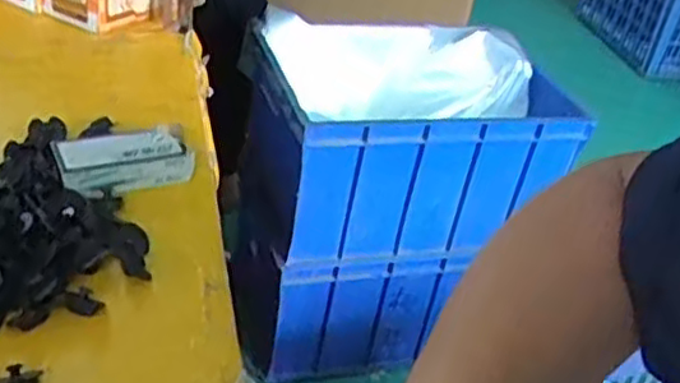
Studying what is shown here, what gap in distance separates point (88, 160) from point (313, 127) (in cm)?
53.4

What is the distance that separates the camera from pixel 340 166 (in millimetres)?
1269

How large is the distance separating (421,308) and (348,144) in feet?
1.251

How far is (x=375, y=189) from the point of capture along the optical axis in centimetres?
130.9

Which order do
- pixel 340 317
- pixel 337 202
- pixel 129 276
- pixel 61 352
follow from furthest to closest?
1. pixel 340 317
2. pixel 337 202
3. pixel 129 276
4. pixel 61 352

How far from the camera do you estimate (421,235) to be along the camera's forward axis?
138.8 cm

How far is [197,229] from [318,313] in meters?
0.771

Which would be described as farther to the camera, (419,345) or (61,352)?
(419,345)

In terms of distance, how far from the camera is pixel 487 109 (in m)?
1.502

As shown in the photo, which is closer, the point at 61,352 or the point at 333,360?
the point at 61,352

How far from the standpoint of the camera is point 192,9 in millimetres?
1009

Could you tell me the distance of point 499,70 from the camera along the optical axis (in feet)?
4.841

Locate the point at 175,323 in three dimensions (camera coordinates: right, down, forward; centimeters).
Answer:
(-11.8, 9.5, 58.1)

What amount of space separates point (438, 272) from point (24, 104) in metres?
0.823

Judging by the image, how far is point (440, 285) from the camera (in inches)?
57.12

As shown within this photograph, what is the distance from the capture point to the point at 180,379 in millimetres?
538

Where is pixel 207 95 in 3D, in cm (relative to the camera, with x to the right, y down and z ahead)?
(-16.5, -12.0, 101.1)

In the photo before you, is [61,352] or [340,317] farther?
[340,317]

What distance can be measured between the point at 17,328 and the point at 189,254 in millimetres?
143

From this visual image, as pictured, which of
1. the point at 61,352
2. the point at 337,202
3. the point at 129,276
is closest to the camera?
the point at 61,352

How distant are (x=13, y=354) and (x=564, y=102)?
3.995 feet

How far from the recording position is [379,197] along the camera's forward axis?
1322 mm

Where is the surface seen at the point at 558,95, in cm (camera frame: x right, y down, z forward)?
(41.2, -18.2, 155.4)
